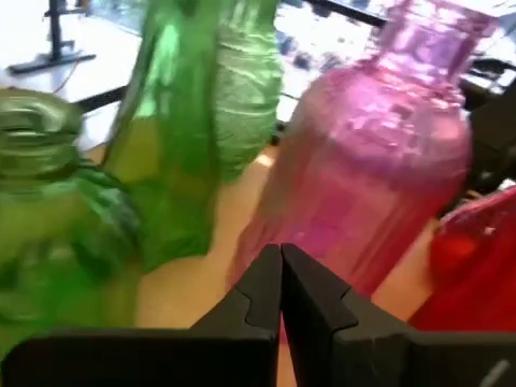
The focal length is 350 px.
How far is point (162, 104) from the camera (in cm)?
12.7
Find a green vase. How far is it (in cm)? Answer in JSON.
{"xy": [161, 156], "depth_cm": 13.6}
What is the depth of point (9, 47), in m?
2.591
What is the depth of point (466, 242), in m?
0.185
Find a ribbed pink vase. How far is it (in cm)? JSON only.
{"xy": [369, 168], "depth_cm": 10.0}
